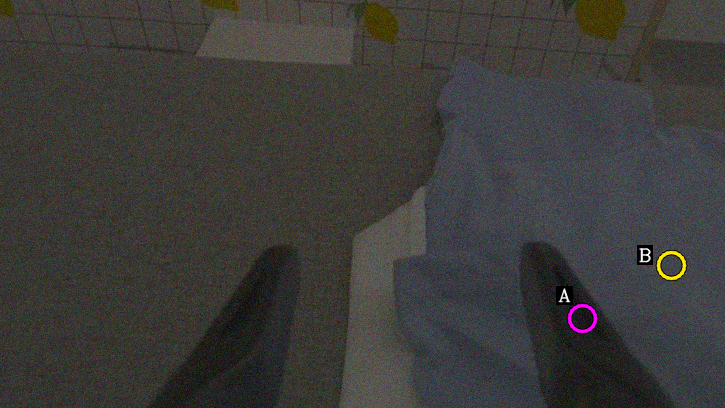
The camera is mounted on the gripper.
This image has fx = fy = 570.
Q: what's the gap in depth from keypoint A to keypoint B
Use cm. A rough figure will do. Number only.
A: 17
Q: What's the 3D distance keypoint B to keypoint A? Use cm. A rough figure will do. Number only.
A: 21
